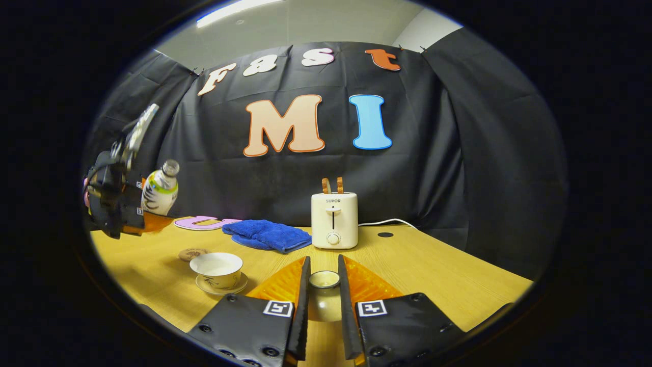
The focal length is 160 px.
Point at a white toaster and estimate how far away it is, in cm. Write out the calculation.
Position in the image: (333, 207)
Endpoints: (311, 220), (357, 220)
Apparent span = 357 - 311 = 46 px
Physical span ~ 13.1 cm
Distance from the camera = focal length * physical span / apparent span = 160 * 13.1 / 46 = 45.6 cm
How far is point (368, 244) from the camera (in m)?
0.463
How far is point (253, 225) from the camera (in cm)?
52.8
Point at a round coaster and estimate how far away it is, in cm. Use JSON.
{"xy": [238, 289], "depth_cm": 18.2}
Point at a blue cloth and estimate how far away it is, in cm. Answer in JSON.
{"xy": [263, 235], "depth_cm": 45.3}
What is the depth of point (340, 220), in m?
0.433
